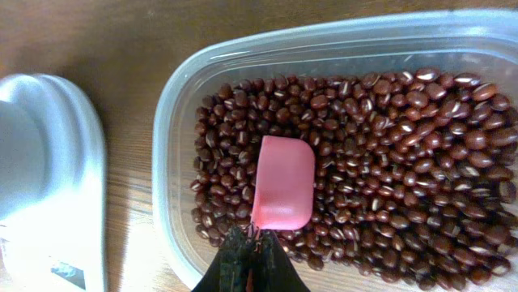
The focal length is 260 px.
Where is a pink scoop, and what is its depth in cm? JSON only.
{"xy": [294, 197], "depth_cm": 11.1}
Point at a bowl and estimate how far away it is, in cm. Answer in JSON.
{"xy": [459, 40], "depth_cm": 8.2}
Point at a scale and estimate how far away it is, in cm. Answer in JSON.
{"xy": [53, 224], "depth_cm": 24.9}
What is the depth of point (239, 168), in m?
0.135
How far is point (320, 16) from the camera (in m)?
0.168
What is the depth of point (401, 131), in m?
0.111
